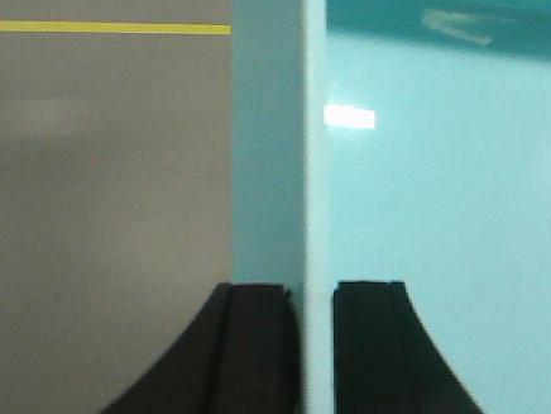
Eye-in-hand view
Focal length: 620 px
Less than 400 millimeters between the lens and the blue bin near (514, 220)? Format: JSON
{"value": true}
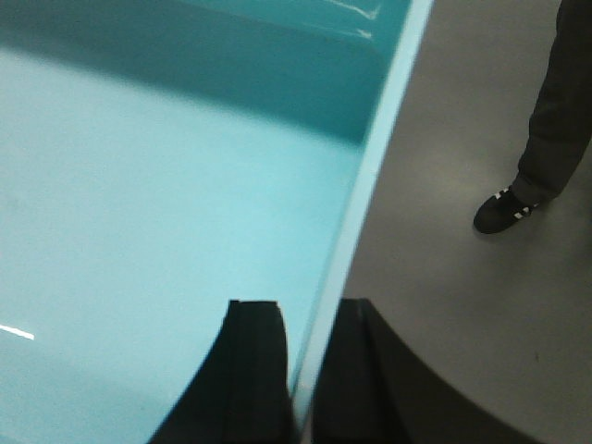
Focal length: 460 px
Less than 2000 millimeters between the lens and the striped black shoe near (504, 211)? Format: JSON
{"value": true}
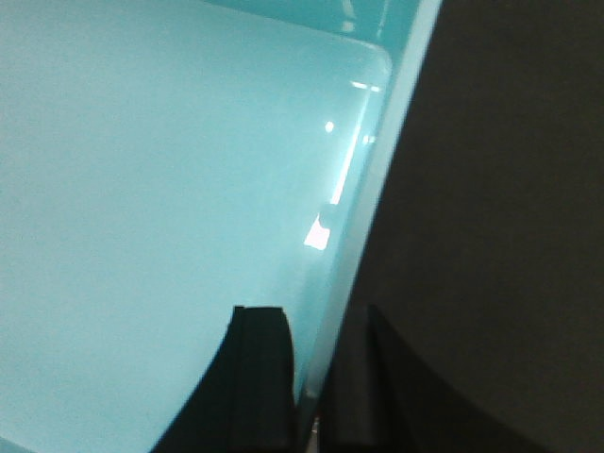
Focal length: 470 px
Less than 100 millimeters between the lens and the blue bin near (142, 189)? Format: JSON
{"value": false}
